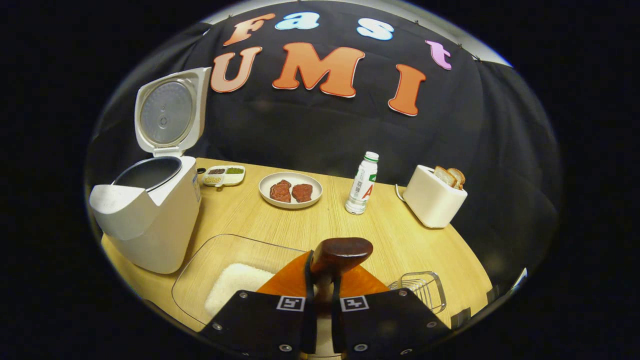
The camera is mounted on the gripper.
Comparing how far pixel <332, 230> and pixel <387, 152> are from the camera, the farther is pixel <387, 152>.
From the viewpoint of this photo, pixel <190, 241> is 9.9 inches away.
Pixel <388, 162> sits 28.6 inches from the camera.
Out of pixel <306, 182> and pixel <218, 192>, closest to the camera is pixel <218, 192>.
